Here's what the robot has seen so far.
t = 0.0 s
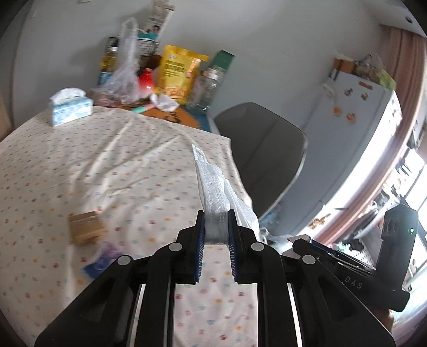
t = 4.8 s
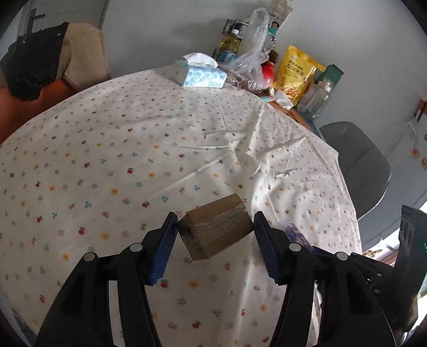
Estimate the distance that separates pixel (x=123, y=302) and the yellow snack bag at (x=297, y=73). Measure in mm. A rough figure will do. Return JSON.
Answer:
{"result_mm": 878}
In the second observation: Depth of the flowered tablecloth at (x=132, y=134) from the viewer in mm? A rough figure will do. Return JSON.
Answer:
{"result_mm": 218}
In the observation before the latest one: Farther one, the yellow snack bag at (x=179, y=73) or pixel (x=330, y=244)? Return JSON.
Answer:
{"result": "pixel (x=330, y=244)"}
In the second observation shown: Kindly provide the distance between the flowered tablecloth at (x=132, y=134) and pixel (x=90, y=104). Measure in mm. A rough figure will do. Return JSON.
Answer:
{"result_mm": 128}
